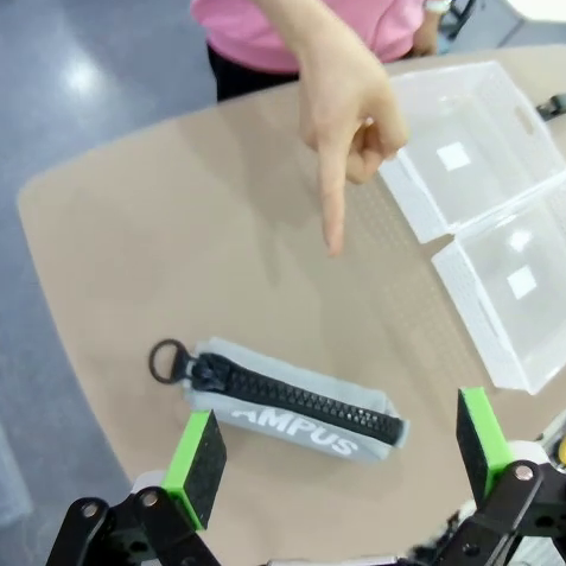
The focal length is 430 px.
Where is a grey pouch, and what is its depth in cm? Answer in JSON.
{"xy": [258, 393], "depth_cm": 35.0}
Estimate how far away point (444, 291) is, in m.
0.53
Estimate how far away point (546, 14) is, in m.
0.83
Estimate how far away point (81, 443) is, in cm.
116.2
